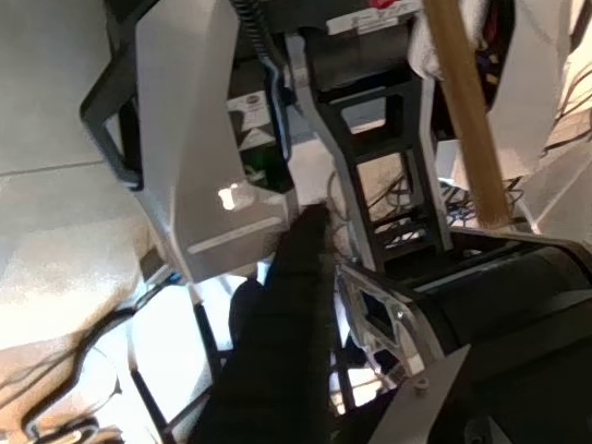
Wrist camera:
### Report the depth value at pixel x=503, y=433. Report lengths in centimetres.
41.5 cm

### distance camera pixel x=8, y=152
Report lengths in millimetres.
1051 mm

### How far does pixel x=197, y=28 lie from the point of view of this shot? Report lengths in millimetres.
630 mm

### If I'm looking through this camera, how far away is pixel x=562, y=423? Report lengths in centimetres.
40.5 cm

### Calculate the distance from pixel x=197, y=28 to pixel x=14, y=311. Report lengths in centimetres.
97.2 cm

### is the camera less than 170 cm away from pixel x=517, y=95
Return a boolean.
True

